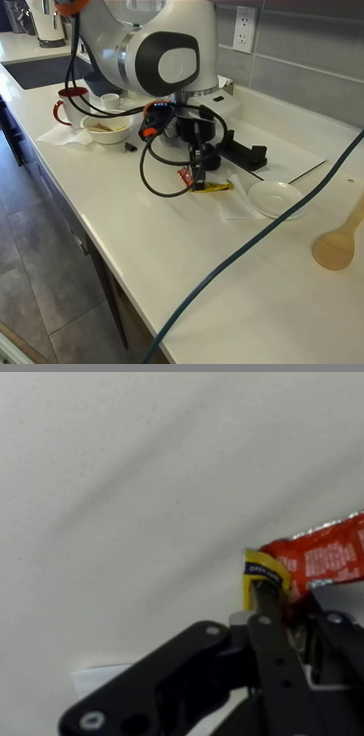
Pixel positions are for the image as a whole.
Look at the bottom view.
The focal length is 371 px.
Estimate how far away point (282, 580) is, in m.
0.157
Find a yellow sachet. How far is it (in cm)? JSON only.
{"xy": [267, 565], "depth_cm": 15.8}
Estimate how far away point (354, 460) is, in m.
0.149
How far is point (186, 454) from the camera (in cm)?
15.1
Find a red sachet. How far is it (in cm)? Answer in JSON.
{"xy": [358, 546], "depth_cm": 14.5}
